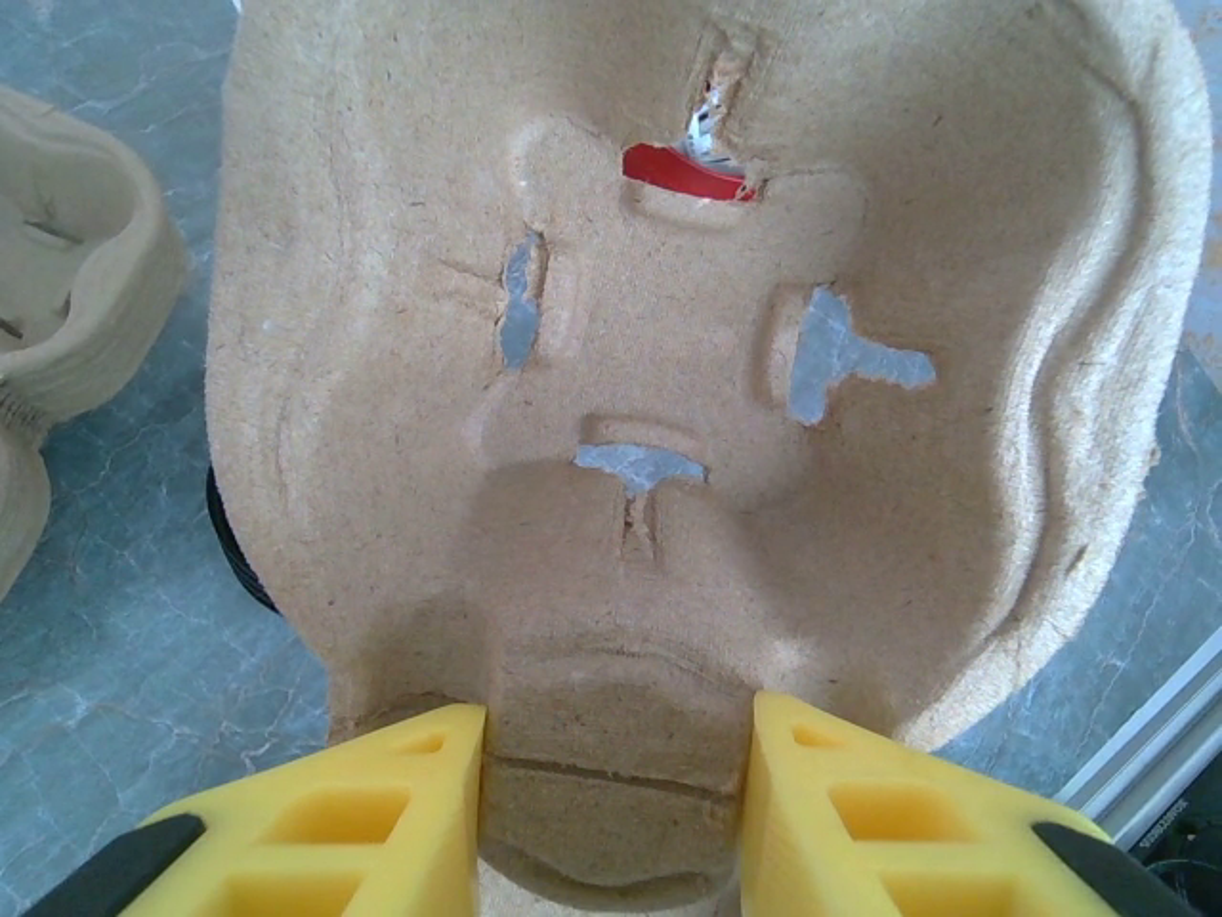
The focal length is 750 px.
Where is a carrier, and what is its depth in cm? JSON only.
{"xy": [669, 383], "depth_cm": 11.8}
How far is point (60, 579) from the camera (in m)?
0.307
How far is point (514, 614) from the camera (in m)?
0.092
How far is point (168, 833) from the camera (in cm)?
6.2
